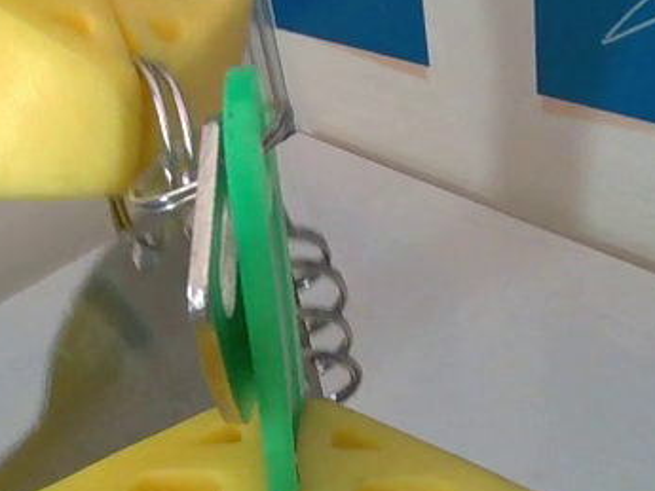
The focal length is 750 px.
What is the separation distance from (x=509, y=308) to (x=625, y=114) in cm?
18.2

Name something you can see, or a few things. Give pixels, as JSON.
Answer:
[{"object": "silvery key", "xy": [196, 213]}, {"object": "keyring", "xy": [158, 122]}]

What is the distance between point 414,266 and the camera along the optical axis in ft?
2.298

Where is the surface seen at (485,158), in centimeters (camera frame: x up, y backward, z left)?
(8.8, -75.0, -15.6)

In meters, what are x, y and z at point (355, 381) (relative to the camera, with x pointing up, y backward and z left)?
(-0.101, -0.576, -0.021)

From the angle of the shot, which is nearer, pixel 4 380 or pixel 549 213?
pixel 4 380

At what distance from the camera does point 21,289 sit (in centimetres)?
84.0

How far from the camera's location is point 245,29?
11.0cm

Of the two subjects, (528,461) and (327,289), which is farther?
(327,289)

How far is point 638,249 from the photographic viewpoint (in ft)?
2.183

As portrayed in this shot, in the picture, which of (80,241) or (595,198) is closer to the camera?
(595,198)

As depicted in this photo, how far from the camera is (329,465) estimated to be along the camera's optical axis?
76mm

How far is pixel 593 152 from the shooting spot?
0.646 meters

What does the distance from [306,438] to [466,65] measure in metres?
0.662

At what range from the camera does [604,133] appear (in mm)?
628

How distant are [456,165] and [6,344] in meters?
0.481

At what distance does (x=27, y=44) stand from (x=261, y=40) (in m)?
0.861

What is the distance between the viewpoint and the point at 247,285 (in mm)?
63
